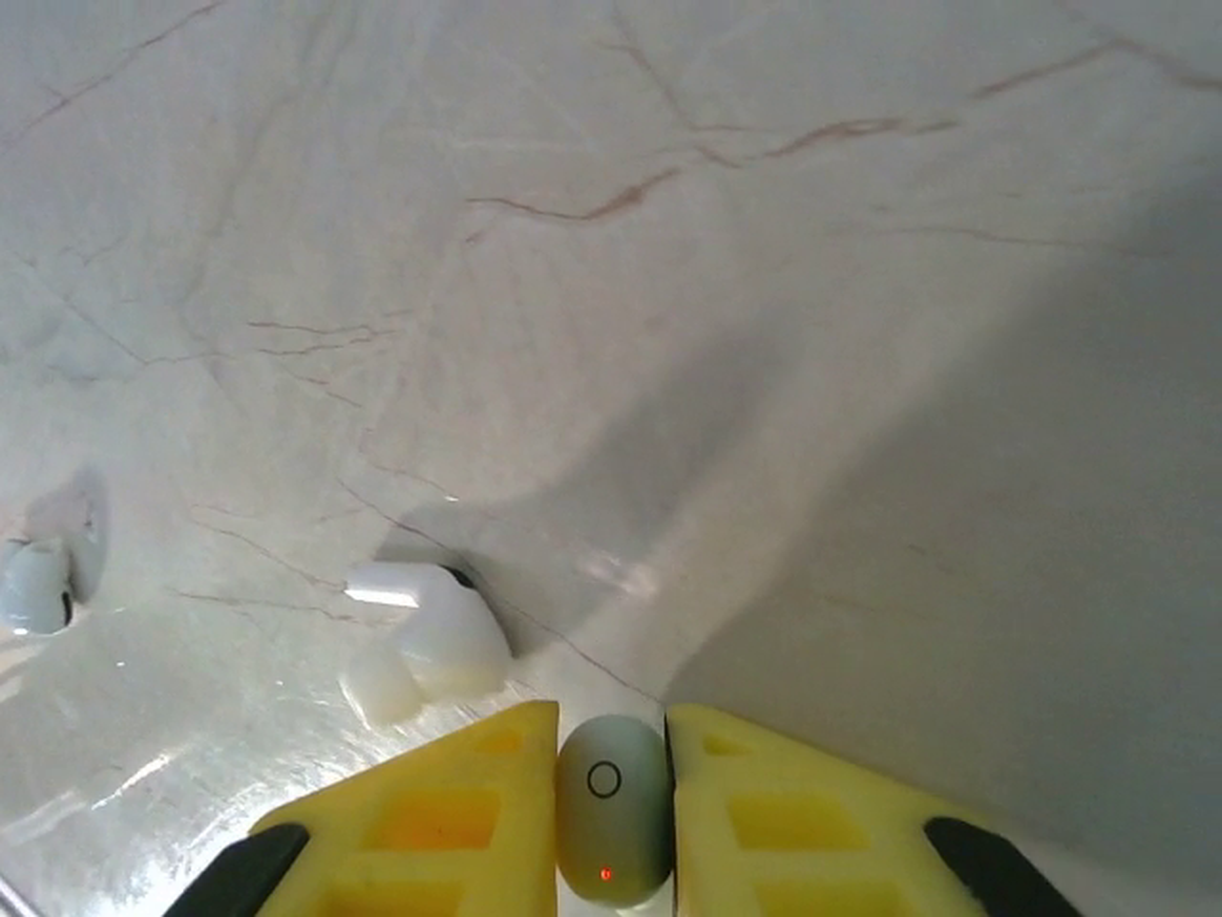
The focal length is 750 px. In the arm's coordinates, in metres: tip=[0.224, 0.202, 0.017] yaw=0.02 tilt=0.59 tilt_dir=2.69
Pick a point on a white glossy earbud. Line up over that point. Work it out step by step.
White glossy earbud: pixel (436, 635)
Going straight down, the gripper lands at: (614, 744)
Offset right in the image ≈ -0.026 m
Offset up in the image ≈ 0.011 m
Image right, in the arm's axes = (cos(yaw), sin(yaw)) = (cos(0.02), sin(0.02)) = (1.000, 0.020)
Image up, in the arm's axes = (-sin(yaw), cos(yaw)) = (-0.020, 1.000)
Move = offset right · image right + offset up · image up = -0.026 · (1.000, 0.020) + 0.011 · (-0.020, 1.000) = (-0.026, 0.010) m
New position = tip + move = (0.224, 0.202) + (-0.026, 0.010) = (0.198, 0.212) m
Distance to move = √((-0.026)² + 0.010²) = 0.028 m
Lined up before the move (within 0.02 m)? 0.028 ≥ 0.02, so no
